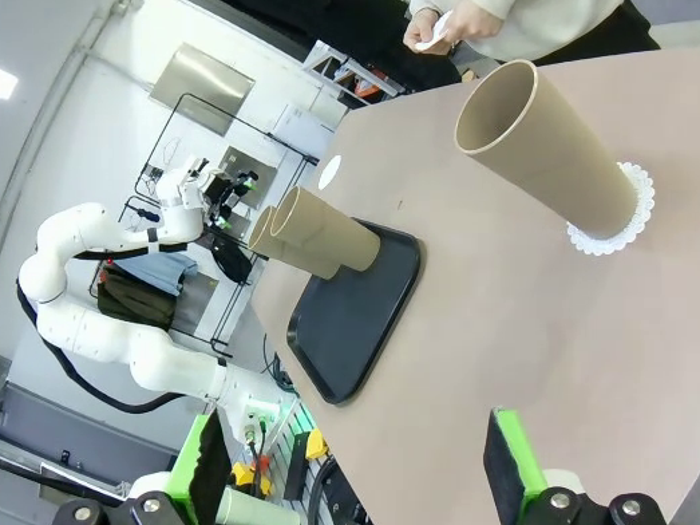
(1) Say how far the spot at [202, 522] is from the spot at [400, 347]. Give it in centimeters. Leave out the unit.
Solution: 50.3
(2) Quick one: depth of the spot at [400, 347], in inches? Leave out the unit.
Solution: 23.5
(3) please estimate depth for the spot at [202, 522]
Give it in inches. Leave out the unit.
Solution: 4.2
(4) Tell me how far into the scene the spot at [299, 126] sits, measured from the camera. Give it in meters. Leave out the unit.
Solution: 4.313
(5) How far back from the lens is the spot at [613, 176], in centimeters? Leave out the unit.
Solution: 35.1
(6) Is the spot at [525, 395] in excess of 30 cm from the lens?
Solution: yes
